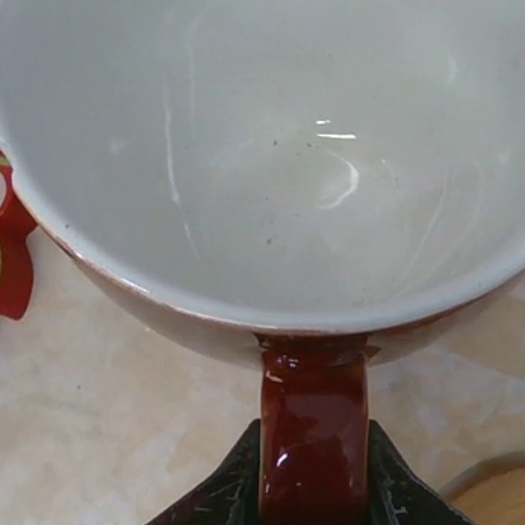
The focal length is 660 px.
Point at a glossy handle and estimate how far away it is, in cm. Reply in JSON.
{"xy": [312, 498], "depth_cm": 9.9}
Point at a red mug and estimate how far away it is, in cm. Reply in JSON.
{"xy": [307, 156], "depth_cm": 16.8}
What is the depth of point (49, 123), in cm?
11.7
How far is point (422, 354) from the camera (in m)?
0.203
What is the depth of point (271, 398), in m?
0.104
